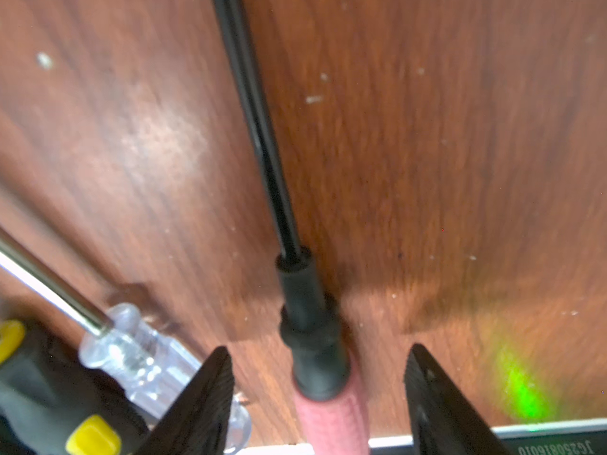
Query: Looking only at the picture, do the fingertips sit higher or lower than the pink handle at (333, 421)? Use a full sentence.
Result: The fingertips are higher in the picture.
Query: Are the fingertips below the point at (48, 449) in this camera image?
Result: No.
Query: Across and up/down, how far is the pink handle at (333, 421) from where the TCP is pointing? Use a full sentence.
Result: Depth aside, aligning with the pink handle at (333, 421) needs a move of 0.2 centimetres to the right and 1.1 centimetres down.
